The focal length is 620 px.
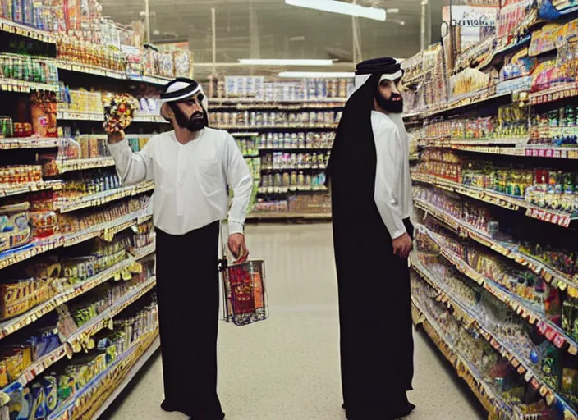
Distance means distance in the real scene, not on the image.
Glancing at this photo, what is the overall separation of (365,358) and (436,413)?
55 centimetres

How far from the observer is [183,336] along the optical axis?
3.27 metres

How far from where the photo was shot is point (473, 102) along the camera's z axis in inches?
130

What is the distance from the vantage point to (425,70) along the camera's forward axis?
464 cm

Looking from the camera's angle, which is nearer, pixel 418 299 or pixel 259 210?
pixel 418 299

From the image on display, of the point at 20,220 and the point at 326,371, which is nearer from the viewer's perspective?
the point at 20,220

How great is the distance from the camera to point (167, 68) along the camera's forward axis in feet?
15.8

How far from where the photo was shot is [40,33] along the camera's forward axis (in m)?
2.76

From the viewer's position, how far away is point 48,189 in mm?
2863

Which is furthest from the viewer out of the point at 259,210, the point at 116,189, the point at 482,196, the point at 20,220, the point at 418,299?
the point at 259,210

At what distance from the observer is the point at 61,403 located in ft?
9.50

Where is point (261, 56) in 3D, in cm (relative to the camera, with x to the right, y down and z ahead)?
(-52, -292, 1169)

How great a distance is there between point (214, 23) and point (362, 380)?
9464 mm

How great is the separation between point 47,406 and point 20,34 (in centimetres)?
164

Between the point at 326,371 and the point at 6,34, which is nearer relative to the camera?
the point at 6,34

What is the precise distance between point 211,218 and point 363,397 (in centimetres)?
121

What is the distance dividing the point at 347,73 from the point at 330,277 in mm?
5718

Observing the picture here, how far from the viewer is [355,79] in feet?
10.6

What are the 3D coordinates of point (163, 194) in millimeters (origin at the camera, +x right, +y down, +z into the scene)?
(-649, -79, 3189)

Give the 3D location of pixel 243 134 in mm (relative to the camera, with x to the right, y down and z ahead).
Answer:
(-753, -1241, 10172)

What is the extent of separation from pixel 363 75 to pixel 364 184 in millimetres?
568

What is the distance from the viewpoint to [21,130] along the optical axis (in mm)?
2705

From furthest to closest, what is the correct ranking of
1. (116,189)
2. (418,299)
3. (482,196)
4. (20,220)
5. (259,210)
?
(259,210)
(418,299)
(116,189)
(482,196)
(20,220)
